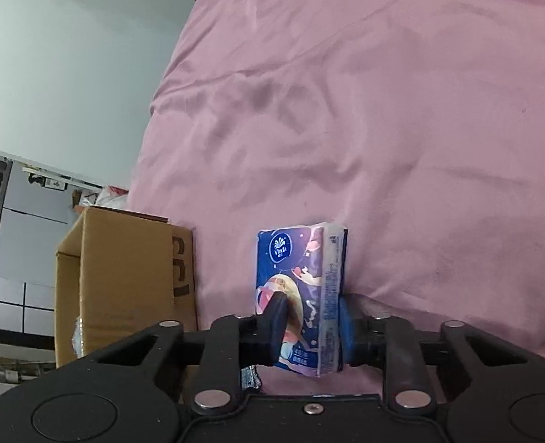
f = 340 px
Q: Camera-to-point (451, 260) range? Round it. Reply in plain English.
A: Maybe 0.12 m.
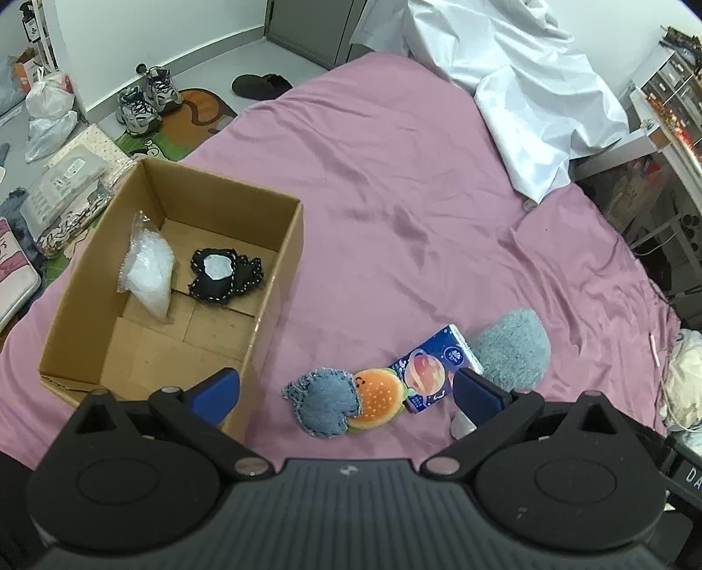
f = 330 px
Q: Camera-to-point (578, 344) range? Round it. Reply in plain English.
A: Maybe 0.35 m.
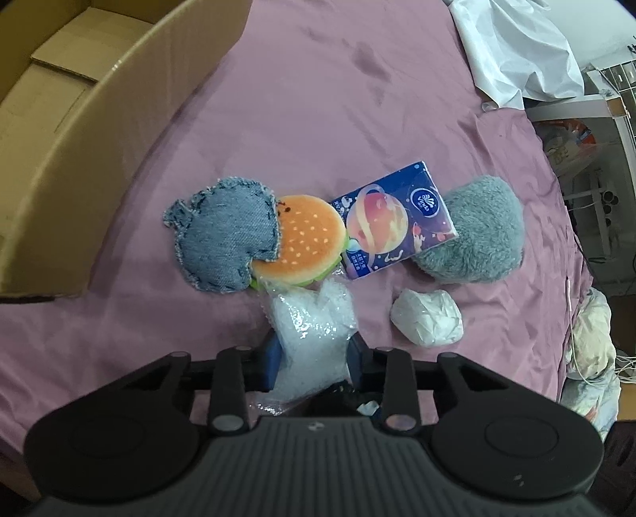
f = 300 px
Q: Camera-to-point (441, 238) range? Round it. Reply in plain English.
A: Maybe 0.16 m.
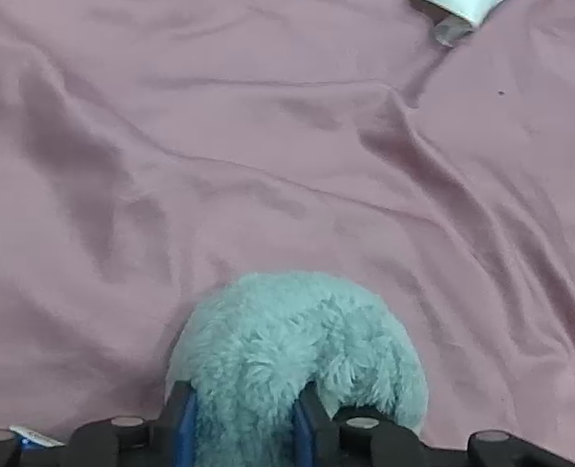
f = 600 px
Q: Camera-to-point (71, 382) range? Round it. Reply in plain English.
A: Maybe 0.18 m.
